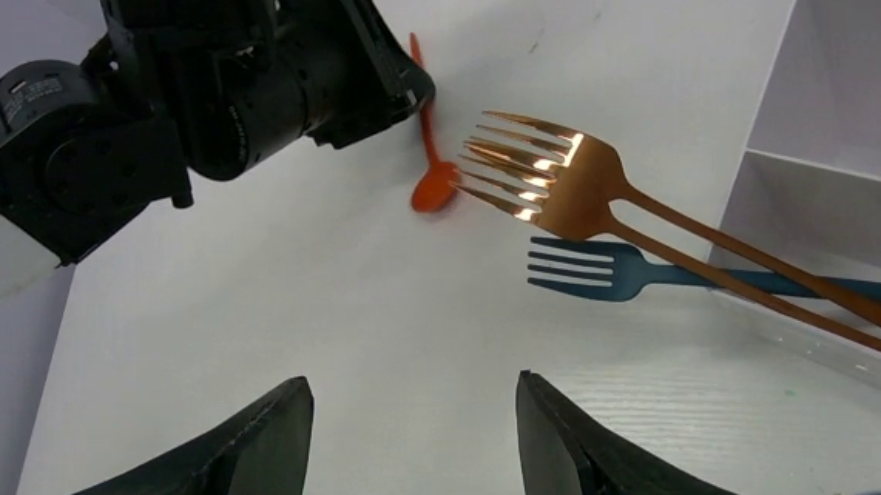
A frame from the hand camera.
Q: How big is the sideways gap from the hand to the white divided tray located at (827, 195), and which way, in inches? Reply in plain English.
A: The left/right displacement of the white divided tray located at (827, 195) relative to the tool tip is 5.6 inches right.
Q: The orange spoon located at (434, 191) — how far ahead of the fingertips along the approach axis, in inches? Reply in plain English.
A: Projected onto the approach axis, the distance from the fingertips to the orange spoon located at (434, 191) comes to 9.8 inches.
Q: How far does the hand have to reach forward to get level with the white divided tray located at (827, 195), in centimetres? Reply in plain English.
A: Along where the gripper points, the separation between its tips and the white divided tray located at (827, 195) is 8.3 centimetres.
